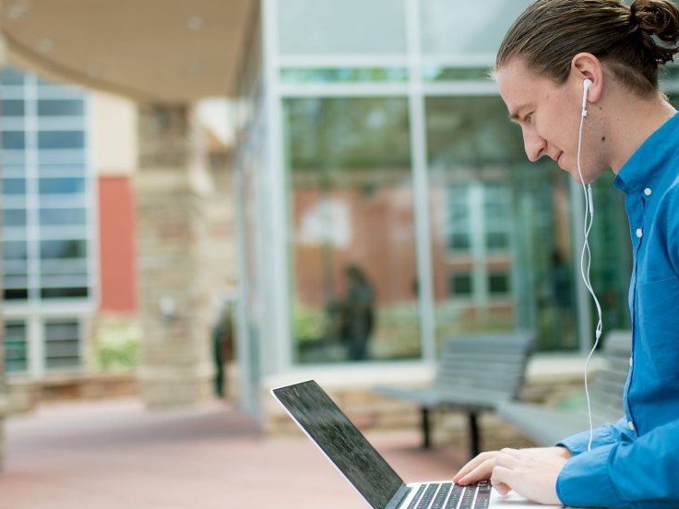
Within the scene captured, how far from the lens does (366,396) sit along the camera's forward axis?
716 cm

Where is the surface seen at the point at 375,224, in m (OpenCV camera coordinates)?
(0.36, -0.30, 8.85)

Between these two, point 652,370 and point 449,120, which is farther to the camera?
point 449,120

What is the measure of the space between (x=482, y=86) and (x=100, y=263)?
18.6 metres

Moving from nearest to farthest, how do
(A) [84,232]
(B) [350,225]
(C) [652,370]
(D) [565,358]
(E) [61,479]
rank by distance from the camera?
(C) [652,370] < (E) [61,479] < (D) [565,358] < (B) [350,225] < (A) [84,232]

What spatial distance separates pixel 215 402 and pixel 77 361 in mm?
11083

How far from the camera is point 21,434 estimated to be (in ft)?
31.5

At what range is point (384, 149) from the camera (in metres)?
8.06

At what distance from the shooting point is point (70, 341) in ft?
76.6

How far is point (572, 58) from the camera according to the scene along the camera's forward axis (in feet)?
4.52

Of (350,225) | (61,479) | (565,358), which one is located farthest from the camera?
(350,225)

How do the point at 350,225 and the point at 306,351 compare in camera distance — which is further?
the point at 350,225

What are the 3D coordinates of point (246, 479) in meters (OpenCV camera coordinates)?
(-0.55, 1.34, 5.37)

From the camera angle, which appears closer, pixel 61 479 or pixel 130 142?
pixel 61 479

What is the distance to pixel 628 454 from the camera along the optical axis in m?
1.21

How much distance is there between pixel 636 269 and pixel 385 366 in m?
6.10

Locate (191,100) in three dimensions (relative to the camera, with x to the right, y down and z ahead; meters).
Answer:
(-2.02, -2.10, 12.33)

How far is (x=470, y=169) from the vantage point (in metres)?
8.81

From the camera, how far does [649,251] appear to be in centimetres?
130

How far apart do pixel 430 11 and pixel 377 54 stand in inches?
23.7

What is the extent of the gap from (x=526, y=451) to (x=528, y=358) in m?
4.09

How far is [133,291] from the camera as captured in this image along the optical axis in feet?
79.6

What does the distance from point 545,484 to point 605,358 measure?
3.18 metres
